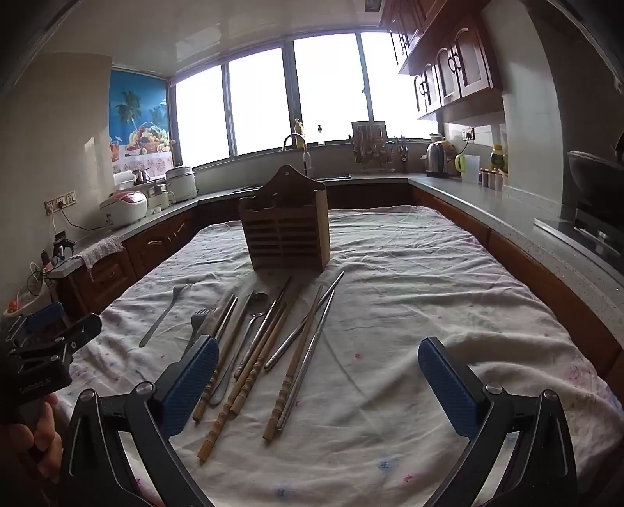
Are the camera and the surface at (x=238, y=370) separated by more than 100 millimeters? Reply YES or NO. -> YES.
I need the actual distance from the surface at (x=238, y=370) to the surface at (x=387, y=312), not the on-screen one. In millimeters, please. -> 189
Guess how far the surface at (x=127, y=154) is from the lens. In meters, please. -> 1.400
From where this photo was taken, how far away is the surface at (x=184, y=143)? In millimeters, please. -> 2051
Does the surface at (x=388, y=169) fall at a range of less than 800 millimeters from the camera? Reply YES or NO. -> NO.
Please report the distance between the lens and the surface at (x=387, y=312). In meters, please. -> 0.289
